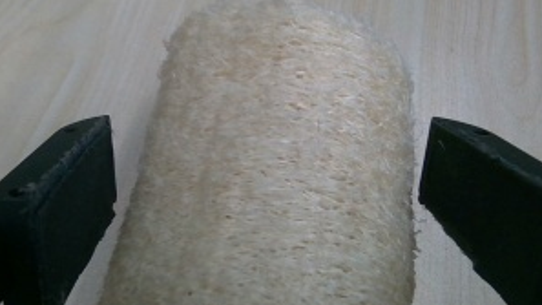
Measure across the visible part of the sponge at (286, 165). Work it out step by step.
Physical size: about 5.5 cm
Endpoints: (141, 165), (413, 165)
Size in pixels = 413 - 141 = 272 px
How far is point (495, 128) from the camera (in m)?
0.136
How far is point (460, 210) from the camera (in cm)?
8.3
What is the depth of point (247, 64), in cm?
7.7
